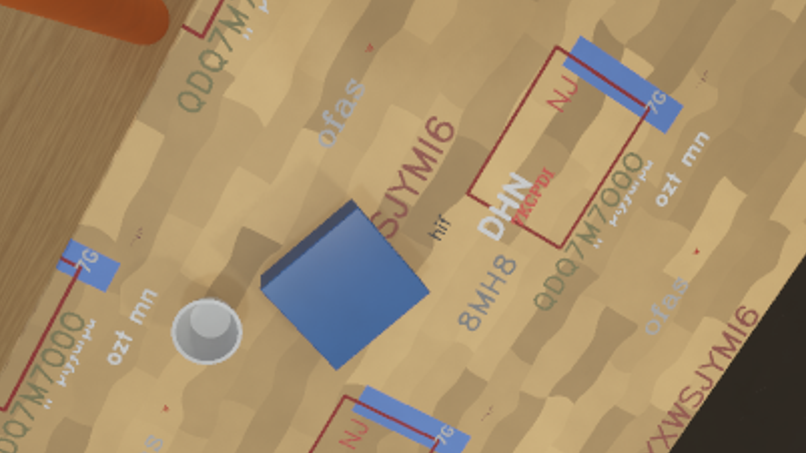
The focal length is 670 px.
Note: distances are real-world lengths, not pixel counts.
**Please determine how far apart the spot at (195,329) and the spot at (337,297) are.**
11 cm

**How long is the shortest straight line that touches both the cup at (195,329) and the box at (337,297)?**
2 cm

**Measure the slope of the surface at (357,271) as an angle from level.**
0°

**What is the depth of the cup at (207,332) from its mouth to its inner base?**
3 cm

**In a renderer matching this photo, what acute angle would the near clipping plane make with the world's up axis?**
74°

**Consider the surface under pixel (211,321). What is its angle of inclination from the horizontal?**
0°

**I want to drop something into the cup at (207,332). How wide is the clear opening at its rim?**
4 cm

